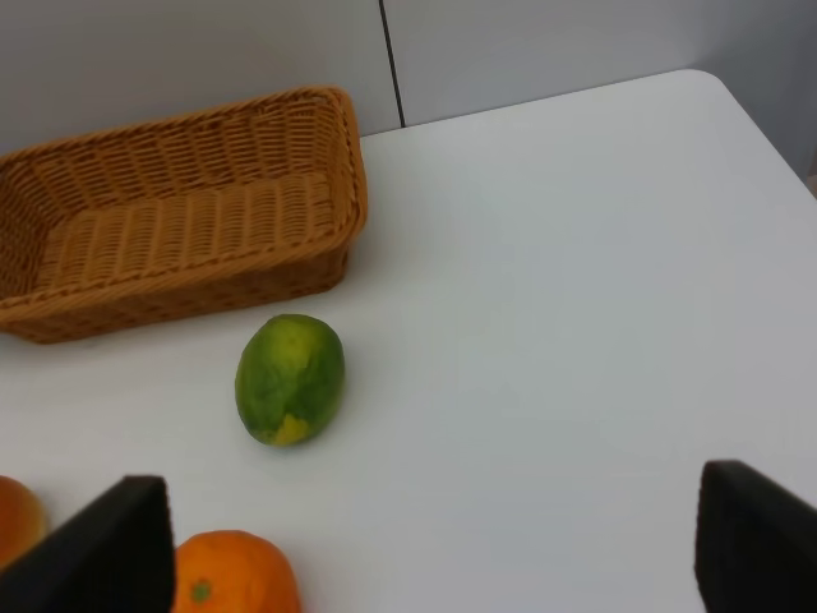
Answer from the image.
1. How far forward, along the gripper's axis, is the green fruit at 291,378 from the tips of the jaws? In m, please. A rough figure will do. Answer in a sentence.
The forward distance from the fingertips along the gripper's axis to the green fruit at 291,378 is 0.29 m.
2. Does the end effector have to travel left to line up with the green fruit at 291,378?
Yes.
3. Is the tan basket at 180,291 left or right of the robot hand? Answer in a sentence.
In this image, the tan basket at 180,291 sits on the gripper's left.
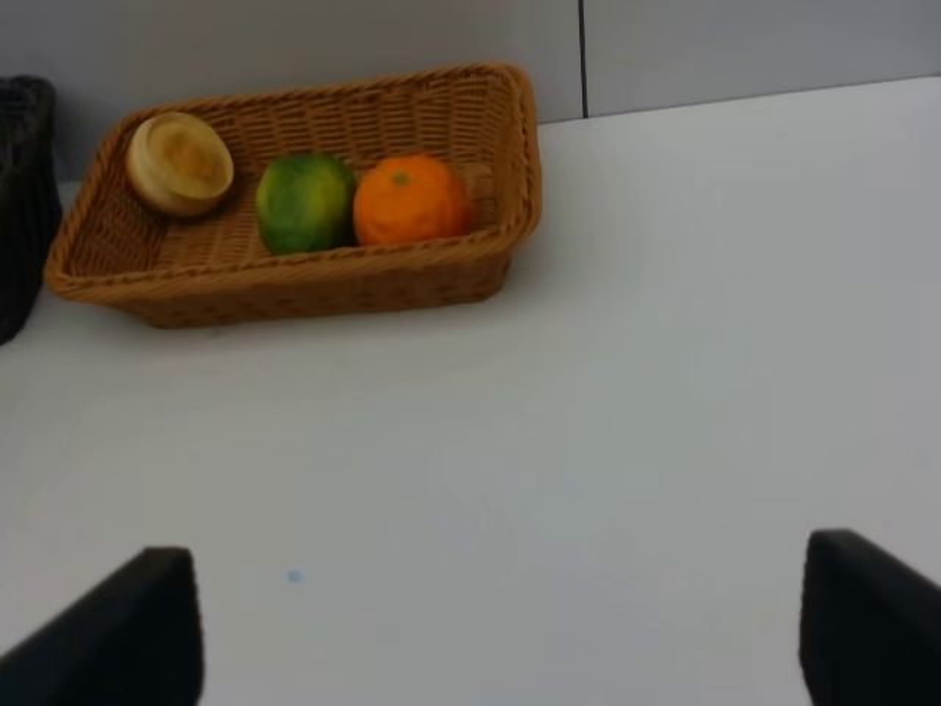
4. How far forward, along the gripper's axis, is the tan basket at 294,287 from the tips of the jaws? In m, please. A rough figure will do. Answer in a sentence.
The forward distance from the fingertips along the gripper's axis to the tan basket at 294,287 is 0.40 m.
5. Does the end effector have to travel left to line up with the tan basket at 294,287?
Yes.
